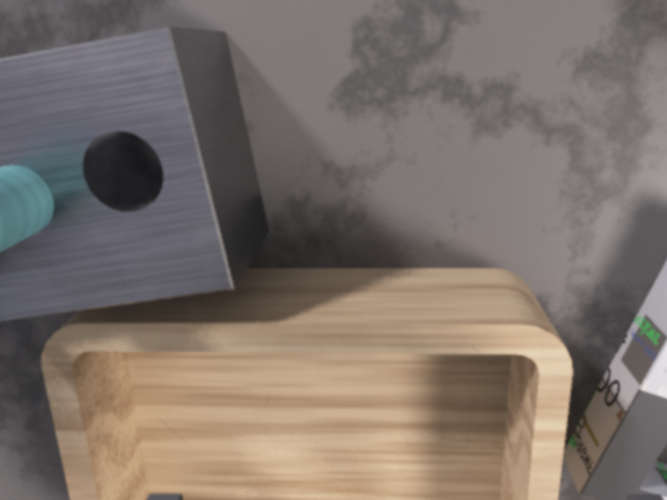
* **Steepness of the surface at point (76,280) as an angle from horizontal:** 0 deg
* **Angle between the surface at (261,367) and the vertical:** 90 deg
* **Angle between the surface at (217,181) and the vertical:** 0 deg
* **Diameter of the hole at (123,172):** 1.8 cm
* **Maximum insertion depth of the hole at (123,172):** 2.9 cm
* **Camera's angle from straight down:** 19 deg
